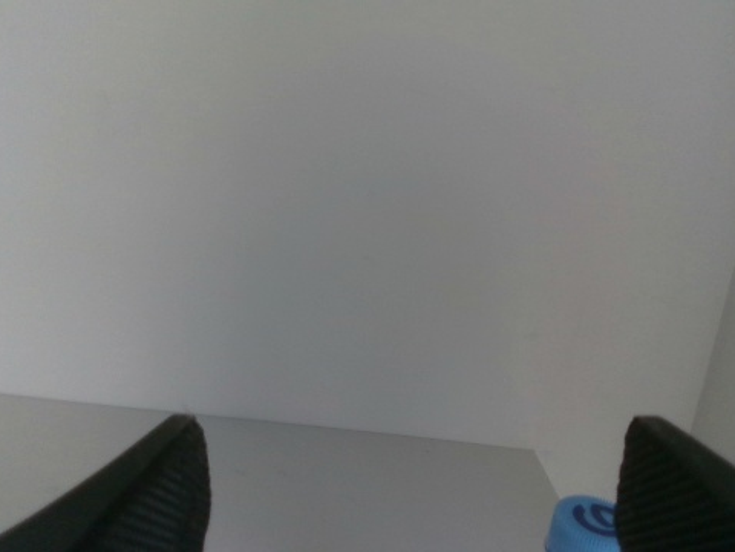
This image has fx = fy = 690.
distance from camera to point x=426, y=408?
About 65.0cm from the camera.

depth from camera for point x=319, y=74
The depth is 57.5cm.

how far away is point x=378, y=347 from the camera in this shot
Estimated at 63.6cm.

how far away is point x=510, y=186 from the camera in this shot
Somewhere near 60.2cm.

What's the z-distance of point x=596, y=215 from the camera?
60.9cm, roughly.

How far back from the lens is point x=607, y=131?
That's 58.4cm.

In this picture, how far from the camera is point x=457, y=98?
About 57.9cm.

